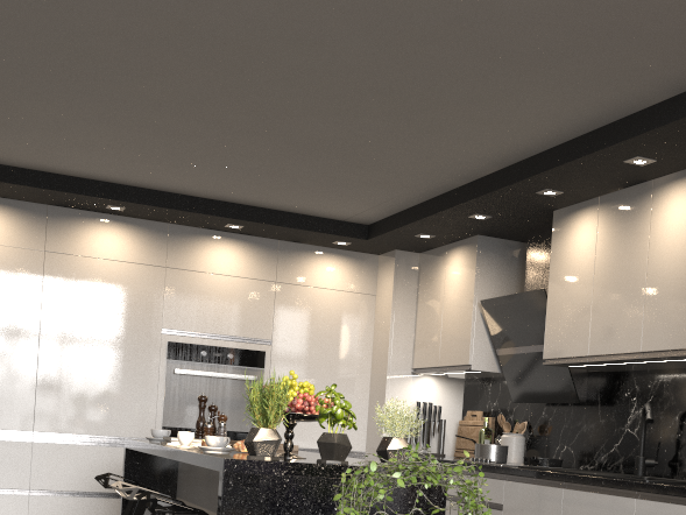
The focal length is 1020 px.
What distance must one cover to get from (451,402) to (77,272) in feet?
8.59

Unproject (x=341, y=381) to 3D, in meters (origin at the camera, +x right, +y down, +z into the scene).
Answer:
(-0.01, 0.86, 7.17)

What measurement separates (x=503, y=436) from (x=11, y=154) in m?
3.23

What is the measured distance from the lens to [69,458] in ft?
21.2

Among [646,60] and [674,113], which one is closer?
[646,60]

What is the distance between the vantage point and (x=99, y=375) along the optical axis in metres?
6.61

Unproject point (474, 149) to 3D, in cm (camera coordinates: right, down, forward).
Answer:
(62, -50, 496)

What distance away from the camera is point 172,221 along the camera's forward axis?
6856 millimetres

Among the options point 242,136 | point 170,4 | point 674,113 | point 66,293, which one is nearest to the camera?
point 170,4

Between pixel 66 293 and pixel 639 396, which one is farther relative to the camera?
pixel 66 293

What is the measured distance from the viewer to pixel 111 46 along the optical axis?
13.4 ft

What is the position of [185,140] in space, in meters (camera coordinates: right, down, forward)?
(-0.76, -0.55, 5.28)

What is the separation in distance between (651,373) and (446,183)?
1495 mm

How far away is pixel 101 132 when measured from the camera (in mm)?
5284

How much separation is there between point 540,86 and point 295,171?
6.38 feet

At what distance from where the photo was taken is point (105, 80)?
4.50m

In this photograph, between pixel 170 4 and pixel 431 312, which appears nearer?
pixel 170 4

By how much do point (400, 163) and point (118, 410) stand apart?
2.60 meters

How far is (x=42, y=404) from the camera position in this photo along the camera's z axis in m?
6.46

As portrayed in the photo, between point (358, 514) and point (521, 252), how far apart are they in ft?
15.2

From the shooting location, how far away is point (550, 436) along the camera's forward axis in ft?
19.7

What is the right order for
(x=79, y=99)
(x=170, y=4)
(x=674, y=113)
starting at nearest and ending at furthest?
(x=170, y=4)
(x=674, y=113)
(x=79, y=99)

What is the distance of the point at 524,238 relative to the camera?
6.37m
